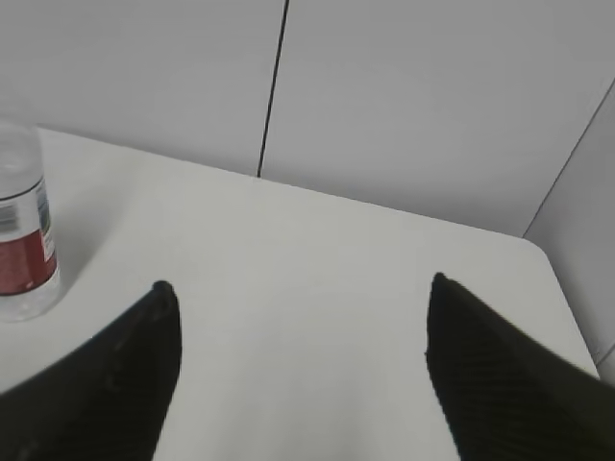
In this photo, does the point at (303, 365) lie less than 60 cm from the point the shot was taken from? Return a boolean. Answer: True
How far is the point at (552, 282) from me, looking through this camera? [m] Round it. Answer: Maybe 0.54 m.
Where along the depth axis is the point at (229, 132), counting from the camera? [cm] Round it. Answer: Looks like 59 cm.
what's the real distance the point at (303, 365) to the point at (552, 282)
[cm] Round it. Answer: That's roughly 32 cm.
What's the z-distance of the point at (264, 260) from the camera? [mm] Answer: Looks like 484 mm.
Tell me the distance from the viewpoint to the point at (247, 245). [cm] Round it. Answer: It's 50 cm away.
